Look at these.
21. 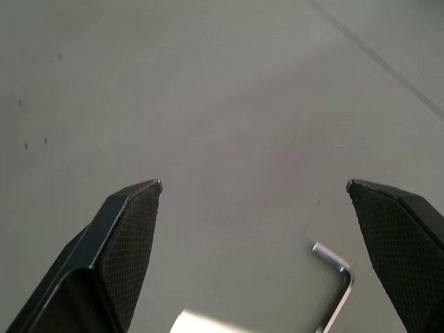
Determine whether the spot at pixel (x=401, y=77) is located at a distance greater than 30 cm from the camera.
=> no
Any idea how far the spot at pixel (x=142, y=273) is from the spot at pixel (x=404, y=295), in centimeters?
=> 7.1 cm
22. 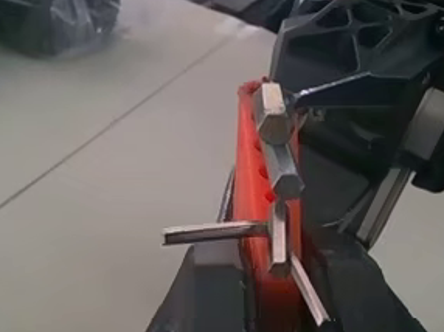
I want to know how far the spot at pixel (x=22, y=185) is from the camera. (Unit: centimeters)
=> 40.0 cm
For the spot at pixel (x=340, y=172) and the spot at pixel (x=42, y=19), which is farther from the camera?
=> the spot at pixel (x=42, y=19)
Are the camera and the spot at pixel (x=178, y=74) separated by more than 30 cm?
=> yes
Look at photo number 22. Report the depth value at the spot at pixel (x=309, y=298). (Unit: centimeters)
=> 7.2 cm
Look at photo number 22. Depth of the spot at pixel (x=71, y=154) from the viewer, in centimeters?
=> 44.6 cm
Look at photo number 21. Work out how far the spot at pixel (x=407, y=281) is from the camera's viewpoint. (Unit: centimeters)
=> 6.9 cm
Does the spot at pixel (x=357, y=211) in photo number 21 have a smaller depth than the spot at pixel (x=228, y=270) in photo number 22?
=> no
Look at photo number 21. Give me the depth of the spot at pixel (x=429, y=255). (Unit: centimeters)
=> 6.2 cm
